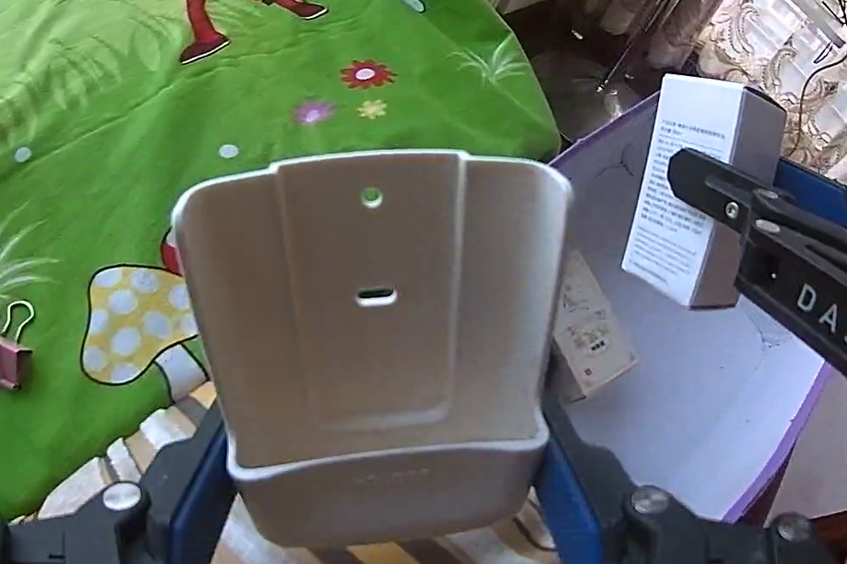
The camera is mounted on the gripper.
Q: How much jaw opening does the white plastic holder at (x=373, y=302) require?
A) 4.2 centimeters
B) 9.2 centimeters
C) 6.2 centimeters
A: C)
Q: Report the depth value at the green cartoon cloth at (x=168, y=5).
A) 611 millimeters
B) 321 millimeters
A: B)
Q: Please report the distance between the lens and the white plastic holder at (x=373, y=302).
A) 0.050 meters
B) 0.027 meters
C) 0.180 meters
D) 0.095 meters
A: D)
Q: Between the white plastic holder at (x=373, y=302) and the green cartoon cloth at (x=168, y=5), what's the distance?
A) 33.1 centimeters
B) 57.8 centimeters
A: A)
